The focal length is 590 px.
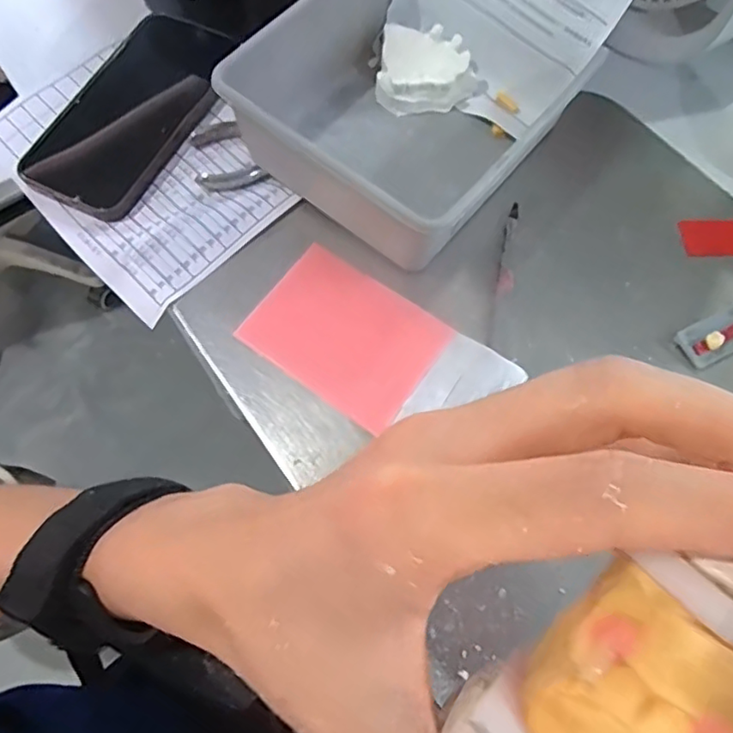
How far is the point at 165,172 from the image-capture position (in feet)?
1.268

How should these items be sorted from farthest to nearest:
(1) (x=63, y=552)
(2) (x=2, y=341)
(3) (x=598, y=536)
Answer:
(2) (x=2, y=341) → (1) (x=63, y=552) → (3) (x=598, y=536)

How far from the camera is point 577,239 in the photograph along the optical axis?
14.08 inches

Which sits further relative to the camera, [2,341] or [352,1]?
[2,341]

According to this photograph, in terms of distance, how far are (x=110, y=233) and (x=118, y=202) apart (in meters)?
0.022

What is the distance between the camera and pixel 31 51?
43.3 centimetres

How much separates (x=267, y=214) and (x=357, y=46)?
0.133 meters

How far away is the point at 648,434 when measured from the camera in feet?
0.382

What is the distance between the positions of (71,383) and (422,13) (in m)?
1.168

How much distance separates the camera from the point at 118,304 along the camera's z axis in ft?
4.310

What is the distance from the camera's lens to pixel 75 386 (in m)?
1.303

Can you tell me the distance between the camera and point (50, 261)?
4.182 feet

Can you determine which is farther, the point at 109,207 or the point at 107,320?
the point at 107,320

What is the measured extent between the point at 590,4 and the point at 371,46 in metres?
0.141

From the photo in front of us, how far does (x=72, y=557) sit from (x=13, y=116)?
0.358 metres

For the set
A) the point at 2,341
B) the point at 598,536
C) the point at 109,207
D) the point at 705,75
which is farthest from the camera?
the point at 2,341

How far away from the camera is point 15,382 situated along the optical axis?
1.267 metres

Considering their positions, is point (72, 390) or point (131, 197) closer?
point (131, 197)

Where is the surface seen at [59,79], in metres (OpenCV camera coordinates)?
(-0.217, -0.204, 0.419)

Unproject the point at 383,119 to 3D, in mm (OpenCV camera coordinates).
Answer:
(11, -161, 386)

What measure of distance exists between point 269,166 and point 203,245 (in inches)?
2.41

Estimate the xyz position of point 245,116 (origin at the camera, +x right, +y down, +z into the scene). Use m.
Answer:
(-0.068, -0.140, 0.330)

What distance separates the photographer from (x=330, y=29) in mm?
363
